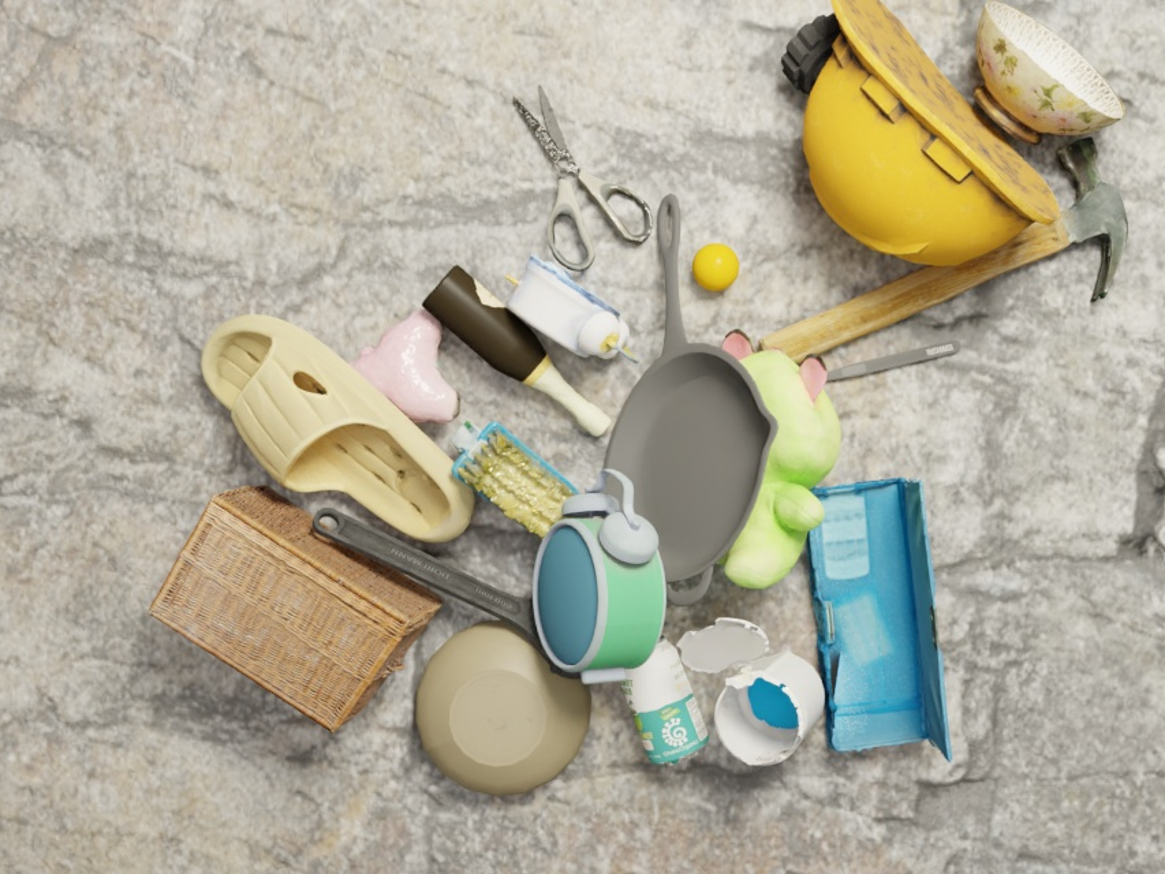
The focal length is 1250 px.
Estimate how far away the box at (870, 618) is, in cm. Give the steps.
Edge pixels: (861, 483), (890, 745)
Physical span across the line of sight ≈ 21.9 cm
Span in the image = √((890 − 861)² + (745 − 483)²) = 264 px
Distance from the camera = focal length × physical span / span in the image = 1250 × 21.9 / 264 = 103.7 cm
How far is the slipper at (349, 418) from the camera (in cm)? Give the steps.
Edge pixels: (212, 332), (446, 542)
Physical span across the line of sight ≈ 25.5 cm
Span in the image = √((446 − 212)² + (542 − 332)²) = 314 px
Distance from the camera = focal length × physical span / span in the image = 1250 × 25.5 / 314 = 101.5 cm
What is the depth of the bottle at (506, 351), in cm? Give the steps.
Edge pixels: (438, 283), (606, 433)
Physical span across the line of sight ≈ 18.9 cm
Span in the image = √((606 − 438)² + (433 − 283)²) = 225 px
Distance from the camera = focal length × physical span / span in the image = 1250 × 18.9 / 225 = 105.0 cm
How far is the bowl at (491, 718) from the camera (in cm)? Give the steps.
Edge pixels: (429, 659), (565, 768)
Physical span across the line of sight ≈ 14.7 cm
Span in the image = √((565 − 429)² + (768 − 659)²) = 174 px
Distance from the camera = focal length × physical span / span in the image = 1250 × 14.7 / 174 = 105.6 cm
